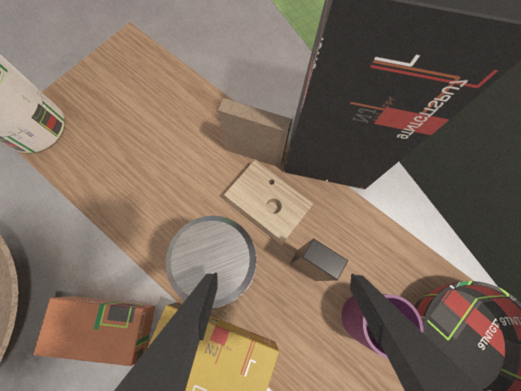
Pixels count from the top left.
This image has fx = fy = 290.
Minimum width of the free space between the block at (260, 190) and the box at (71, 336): 12 cm
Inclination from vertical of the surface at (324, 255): 90 deg
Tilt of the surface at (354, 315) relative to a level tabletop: 89 deg
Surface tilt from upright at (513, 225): 0 deg
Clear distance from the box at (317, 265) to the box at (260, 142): 9 cm
